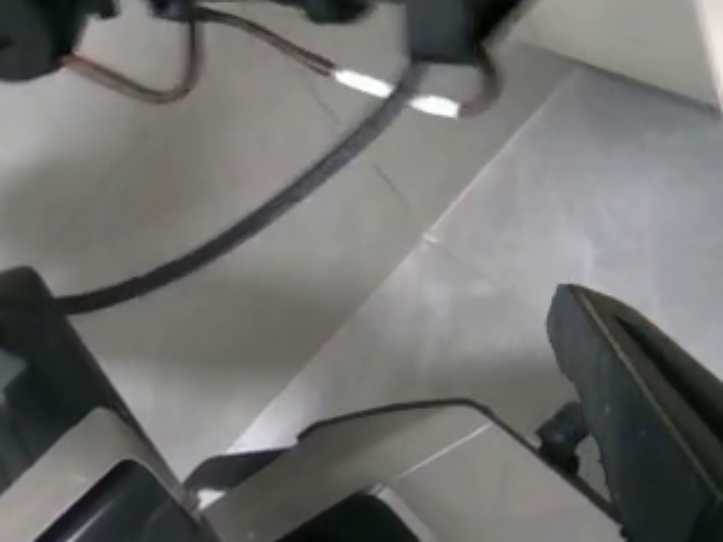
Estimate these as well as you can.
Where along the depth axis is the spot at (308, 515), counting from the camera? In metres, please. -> 0.754 metres
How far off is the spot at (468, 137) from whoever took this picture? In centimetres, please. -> 94.2 centimetres
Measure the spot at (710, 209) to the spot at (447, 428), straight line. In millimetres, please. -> 322 millimetres
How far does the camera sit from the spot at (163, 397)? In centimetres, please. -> 106.1 centimetres
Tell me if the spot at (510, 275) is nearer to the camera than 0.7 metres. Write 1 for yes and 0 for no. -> 0
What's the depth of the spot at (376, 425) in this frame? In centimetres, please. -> 77.0 centimetres
